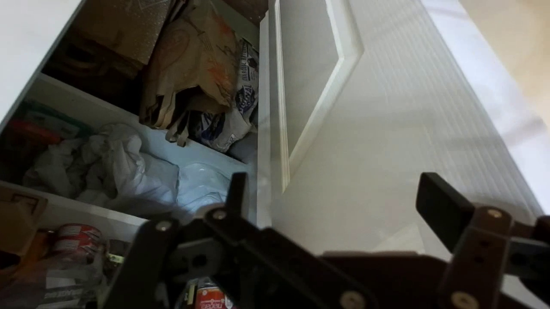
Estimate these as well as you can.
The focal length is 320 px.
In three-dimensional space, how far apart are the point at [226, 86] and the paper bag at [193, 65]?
10.9 cm

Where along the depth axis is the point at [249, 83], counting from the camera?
109.9 cm

